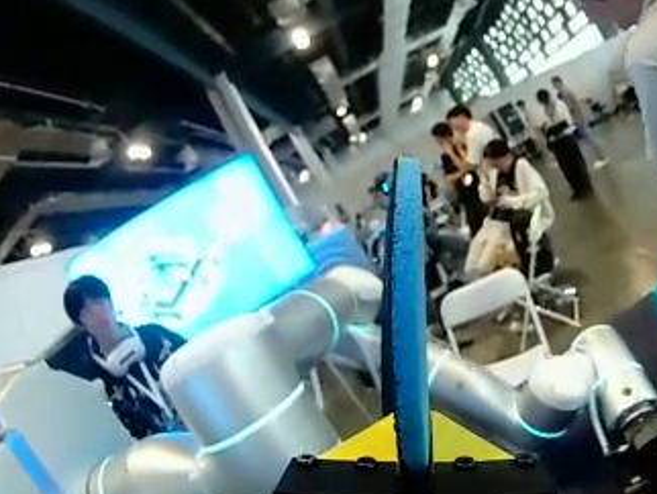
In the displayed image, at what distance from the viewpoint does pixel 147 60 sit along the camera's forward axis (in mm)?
4829

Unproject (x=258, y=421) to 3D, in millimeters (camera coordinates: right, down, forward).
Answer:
(-70, 157, 369)

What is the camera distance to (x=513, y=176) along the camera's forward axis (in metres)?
2.74

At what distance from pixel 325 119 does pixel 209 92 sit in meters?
2.17

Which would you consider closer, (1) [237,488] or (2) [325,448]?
(1) [237,488]

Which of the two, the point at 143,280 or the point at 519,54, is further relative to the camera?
the point at 519,54

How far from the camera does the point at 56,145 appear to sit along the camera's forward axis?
4.79m

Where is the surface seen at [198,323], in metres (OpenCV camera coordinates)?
(-0.594, 0.335, 1.862)

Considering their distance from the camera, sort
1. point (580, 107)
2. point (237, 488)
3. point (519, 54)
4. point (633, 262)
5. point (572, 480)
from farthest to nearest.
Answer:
point (519, 54) → point (580, 107) → point (633, 262) → point (572, 480) → point (237, 488)

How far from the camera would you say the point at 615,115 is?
5.74 m

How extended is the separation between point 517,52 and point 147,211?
7.08 metres

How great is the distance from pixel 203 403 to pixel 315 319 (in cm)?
21.8

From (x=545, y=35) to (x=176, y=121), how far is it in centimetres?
627.1

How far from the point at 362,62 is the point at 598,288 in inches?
235.15

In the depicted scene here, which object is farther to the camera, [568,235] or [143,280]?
[568,235]

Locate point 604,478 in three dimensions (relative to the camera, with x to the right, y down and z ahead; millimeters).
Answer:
(434, 389, 522)

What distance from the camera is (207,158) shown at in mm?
6754

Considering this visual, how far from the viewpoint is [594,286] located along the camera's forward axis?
2.64 m

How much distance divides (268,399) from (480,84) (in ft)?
25.21

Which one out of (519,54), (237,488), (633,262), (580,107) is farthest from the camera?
(519,54)

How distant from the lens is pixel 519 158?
2.72 metres

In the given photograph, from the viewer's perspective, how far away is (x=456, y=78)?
23.043 feet

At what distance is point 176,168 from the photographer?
6.50 m
